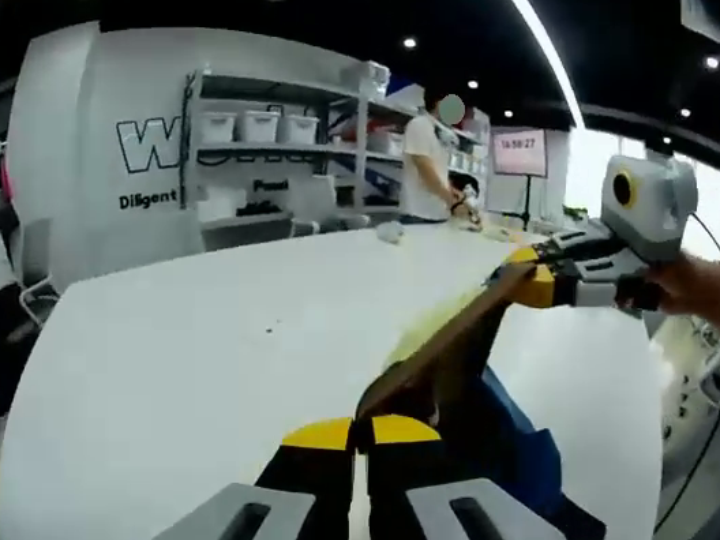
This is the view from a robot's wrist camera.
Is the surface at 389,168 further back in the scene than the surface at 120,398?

yes

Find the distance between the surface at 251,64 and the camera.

It's roughly 2.14 metres from the lens.

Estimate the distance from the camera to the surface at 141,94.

1.54 metres or so.

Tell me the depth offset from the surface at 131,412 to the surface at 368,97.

The surface at 368,97 is farther by 2.24 metres.

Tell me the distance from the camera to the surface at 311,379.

It's 0.33 metres away.

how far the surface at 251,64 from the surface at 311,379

Around 2.96 metres.

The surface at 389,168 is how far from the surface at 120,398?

I'd say 3.78 metres.

